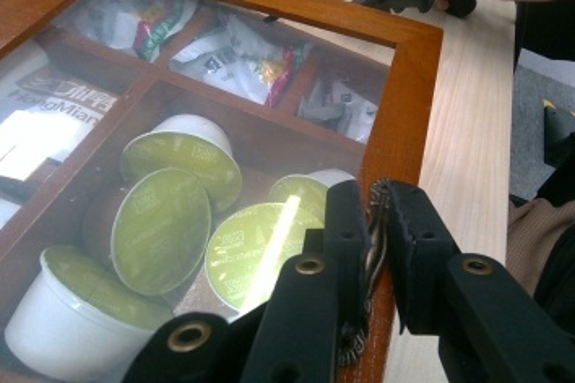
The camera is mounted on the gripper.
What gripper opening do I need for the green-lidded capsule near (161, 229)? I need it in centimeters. 3.1
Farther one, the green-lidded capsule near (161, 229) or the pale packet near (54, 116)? pale packet
